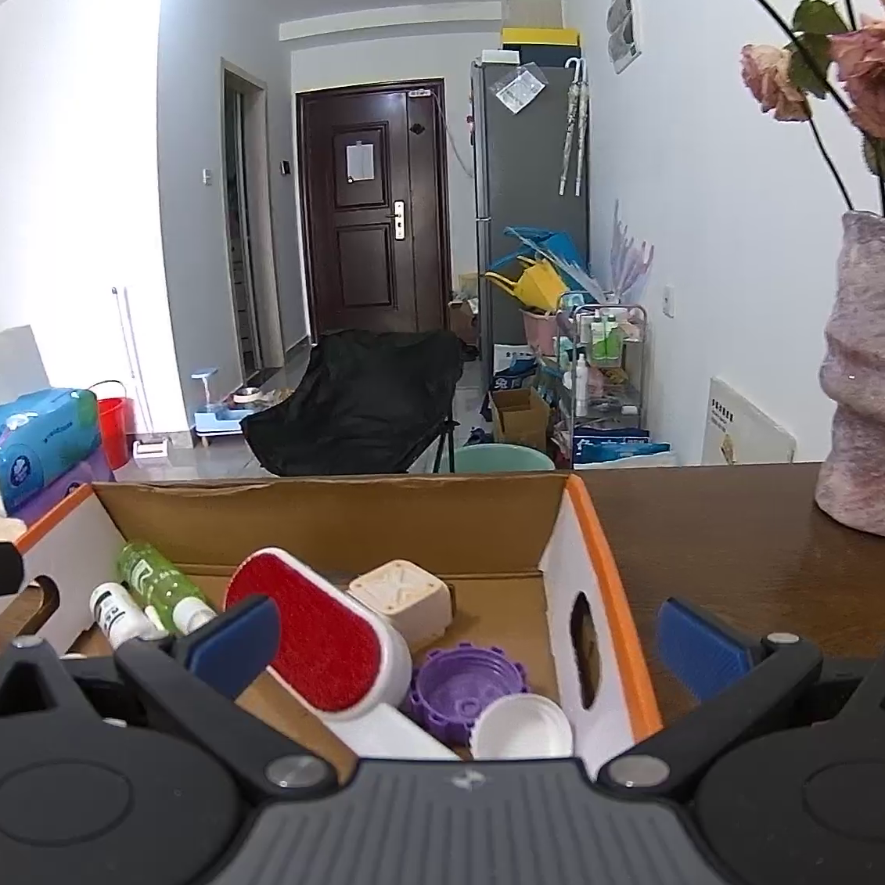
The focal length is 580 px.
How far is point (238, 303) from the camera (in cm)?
330.0
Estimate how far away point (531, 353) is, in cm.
272.3
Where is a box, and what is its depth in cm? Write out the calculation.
Location: (523, 411)
Edge pixels: (494, 419), (548, 419)
Size in the image = 548 - 494 = 54 px
Actual size: about 20.2 cm
Depth = focal length * actual size / size in the image = 580 * 20.2 / 54 = 217.0 cm
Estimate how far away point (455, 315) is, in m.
4.30
